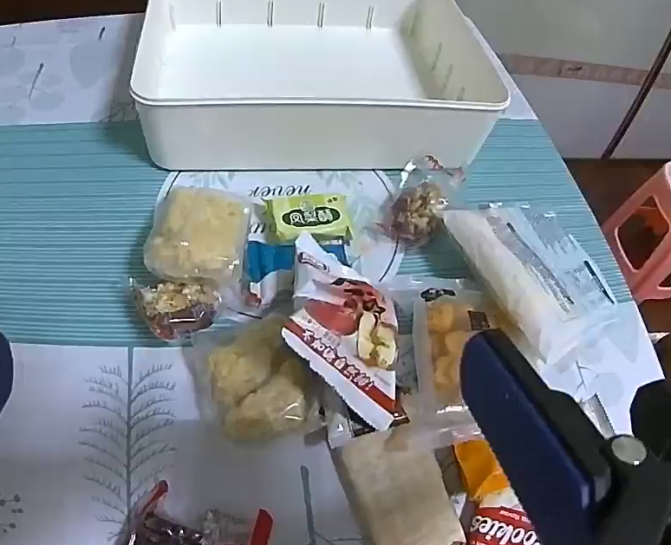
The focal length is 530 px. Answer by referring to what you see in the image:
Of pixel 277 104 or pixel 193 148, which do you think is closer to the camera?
pixel 277 104

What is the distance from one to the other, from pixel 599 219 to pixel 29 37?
4.772 ft

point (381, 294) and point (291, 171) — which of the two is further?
point (291, 171)

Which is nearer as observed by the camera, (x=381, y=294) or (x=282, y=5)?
(x=381, y=294)

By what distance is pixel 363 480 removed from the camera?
31.4 centimetres

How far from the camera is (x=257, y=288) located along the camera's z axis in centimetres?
37.1

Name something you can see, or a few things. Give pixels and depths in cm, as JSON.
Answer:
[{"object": "white bin", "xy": [321, 124], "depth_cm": 39.8}, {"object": "table", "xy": [16, 226], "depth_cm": 37.1}]

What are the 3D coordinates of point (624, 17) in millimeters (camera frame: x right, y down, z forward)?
(757, -578, 1080)

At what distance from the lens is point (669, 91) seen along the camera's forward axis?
52.19 inches

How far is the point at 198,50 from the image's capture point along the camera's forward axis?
1.706 feet

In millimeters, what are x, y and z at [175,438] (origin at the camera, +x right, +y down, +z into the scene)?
(-96, 108, 316)

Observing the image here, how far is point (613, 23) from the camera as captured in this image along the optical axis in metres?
1.092

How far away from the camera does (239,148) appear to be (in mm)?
411

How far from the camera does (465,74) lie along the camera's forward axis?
48.3cm

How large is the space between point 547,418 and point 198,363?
0.289m

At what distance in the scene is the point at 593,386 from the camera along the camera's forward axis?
382mm

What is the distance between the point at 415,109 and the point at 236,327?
210 mm

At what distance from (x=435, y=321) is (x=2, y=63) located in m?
0.514
